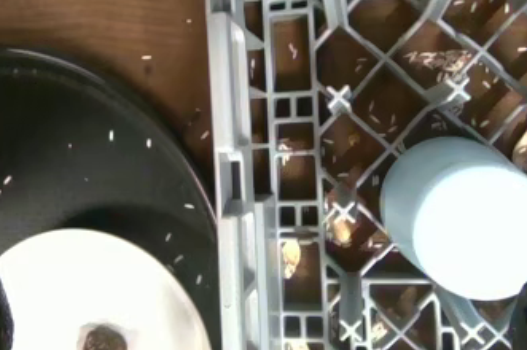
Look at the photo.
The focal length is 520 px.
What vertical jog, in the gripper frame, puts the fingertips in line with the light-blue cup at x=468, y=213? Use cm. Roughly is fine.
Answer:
5cm down
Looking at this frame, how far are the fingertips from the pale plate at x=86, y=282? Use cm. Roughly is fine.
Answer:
29cm
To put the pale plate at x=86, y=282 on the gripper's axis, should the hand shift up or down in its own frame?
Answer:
Down
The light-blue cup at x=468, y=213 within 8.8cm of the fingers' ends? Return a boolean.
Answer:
False
